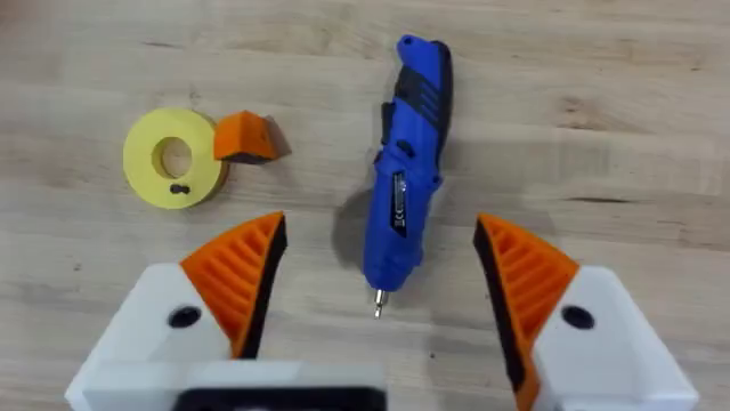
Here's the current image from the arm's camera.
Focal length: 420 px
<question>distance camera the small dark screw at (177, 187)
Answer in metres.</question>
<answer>0.358 meters</answer>
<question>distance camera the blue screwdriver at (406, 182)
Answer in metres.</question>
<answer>0.324 meters</answer>
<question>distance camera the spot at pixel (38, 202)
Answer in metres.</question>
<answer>0.389 meters</answer>
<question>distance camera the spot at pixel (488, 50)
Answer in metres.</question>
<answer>0.358 meters</answer>
